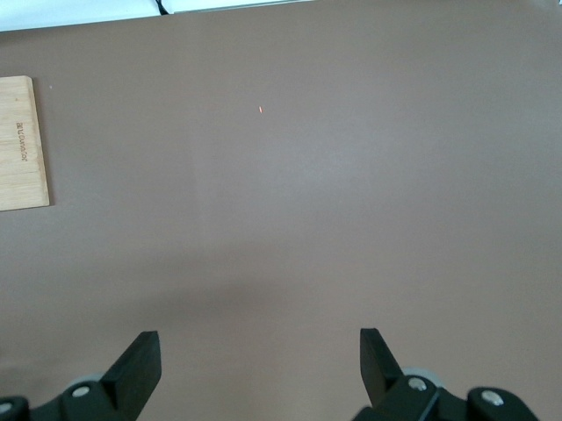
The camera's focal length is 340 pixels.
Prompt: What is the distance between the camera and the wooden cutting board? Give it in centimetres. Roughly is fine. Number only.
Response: 62

